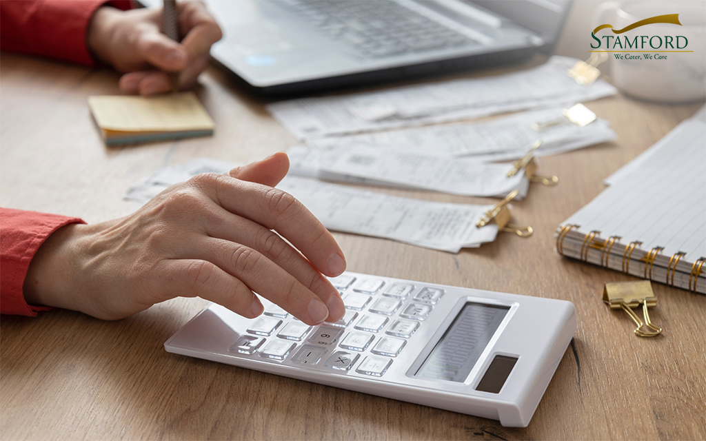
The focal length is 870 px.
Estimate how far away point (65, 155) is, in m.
0.521
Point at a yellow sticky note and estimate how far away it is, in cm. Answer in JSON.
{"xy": [150, 117], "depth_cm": 56.8}
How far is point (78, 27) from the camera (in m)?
0.658
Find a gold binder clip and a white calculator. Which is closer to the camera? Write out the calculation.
Gold binder clip: at (569, 116), depth ≈ 57.5 cm
White calculator: at (405, 346), depth ≈ 35.5 cm
Depths: 35.5 < 57.5
Closer to the camera: white calculator
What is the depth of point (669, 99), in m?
0.606
